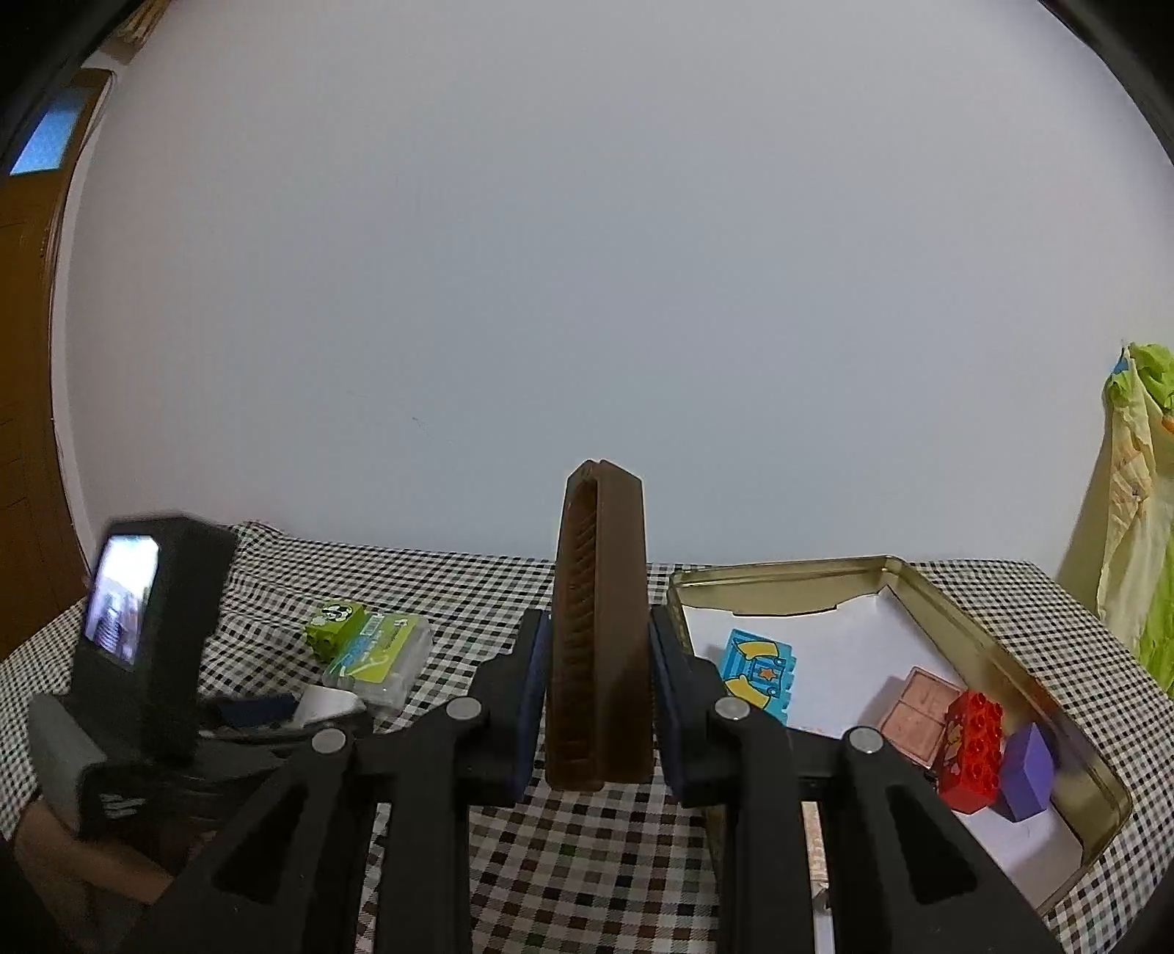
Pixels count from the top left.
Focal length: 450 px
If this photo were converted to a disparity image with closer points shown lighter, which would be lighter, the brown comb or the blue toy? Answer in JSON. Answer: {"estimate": "the brown comb"}
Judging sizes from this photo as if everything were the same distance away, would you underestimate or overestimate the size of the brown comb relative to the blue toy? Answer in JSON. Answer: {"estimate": "overestimate"}
